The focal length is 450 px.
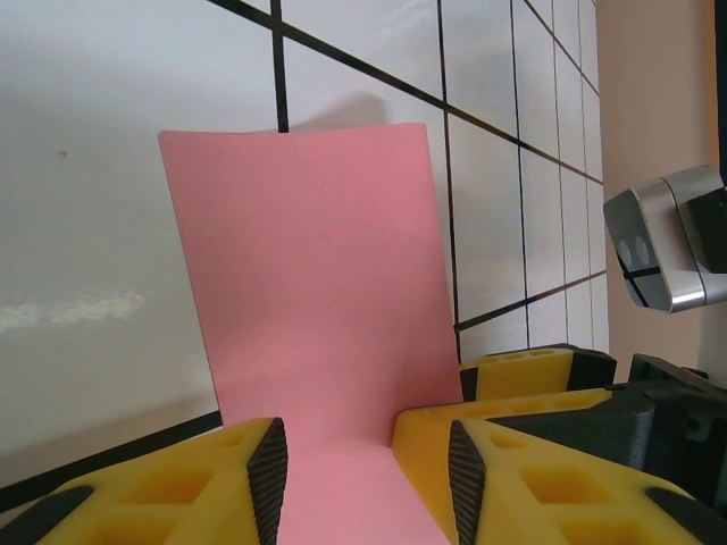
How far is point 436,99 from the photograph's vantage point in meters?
0.195

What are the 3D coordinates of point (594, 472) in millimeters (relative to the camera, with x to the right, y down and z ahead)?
(36, 30, 68)

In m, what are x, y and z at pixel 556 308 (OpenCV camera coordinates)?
(0.148, 0.025, 0.341)

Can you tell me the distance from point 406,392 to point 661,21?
0.615 meters

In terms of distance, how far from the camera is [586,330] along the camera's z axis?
1.388ft

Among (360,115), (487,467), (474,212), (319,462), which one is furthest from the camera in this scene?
(474,212)

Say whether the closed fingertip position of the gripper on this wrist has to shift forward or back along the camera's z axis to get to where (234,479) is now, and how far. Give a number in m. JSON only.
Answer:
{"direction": "back", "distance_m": 0.028}

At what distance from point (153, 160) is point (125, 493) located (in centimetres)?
6.4

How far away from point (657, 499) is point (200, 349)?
0.289 feet

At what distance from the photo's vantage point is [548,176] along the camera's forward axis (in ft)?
1.089

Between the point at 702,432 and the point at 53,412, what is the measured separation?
14.5 cm

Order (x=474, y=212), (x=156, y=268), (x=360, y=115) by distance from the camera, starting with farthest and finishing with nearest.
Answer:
(x=474, y=212)
(x=360, y=115)
(x=156, y=268)

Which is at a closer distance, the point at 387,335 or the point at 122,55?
the point at 122,55

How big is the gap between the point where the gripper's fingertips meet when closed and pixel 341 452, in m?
0.048

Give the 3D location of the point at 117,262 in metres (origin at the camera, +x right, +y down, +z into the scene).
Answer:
(-0.048, -0.002, 0.087)

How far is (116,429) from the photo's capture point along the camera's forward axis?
0.087 meters

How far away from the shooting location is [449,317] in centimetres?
16.1

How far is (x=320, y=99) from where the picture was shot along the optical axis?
0.136 m

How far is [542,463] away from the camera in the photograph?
2.78 inches

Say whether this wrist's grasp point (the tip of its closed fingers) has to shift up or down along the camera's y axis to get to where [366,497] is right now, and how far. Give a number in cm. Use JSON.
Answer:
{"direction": "down", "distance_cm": 3.8}

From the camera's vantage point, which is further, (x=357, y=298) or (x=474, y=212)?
(x=474, y=212)

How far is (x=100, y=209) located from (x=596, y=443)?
0.124 m

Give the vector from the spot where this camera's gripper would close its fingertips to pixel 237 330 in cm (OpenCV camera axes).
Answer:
(-3.2, -2.1, 1.6)

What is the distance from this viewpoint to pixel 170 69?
0.097 metres

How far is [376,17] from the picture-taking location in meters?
0.159

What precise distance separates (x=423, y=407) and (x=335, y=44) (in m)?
0.123

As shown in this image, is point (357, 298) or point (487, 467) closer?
point (487, 467)
